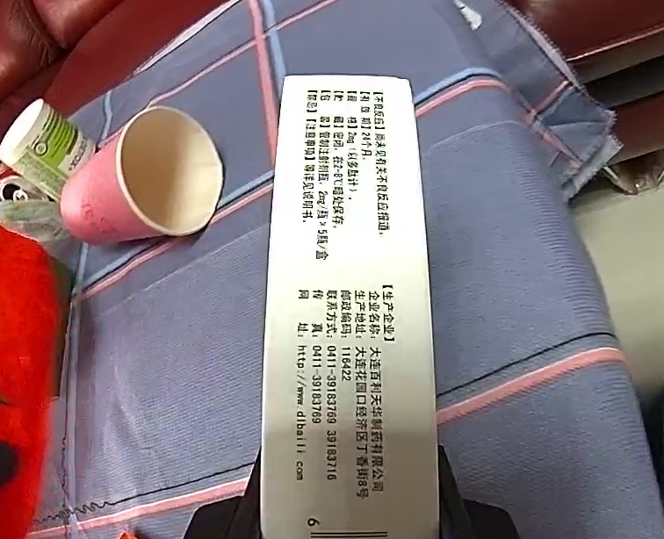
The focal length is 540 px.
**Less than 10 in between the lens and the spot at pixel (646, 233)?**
no

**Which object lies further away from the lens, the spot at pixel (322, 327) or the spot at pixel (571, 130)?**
the spot at pixel (571, 130)

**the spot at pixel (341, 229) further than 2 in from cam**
yes

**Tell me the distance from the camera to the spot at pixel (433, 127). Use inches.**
approximately 9.9 in

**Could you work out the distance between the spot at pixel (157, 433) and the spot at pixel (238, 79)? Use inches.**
approximately 9.6 in

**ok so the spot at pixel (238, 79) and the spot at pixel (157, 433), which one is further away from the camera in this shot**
the spot at pixel (238, 79)

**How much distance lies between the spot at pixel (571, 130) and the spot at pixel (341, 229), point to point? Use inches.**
approximately 17.1 in

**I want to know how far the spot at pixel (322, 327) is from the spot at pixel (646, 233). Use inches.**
approximately 28.1 in

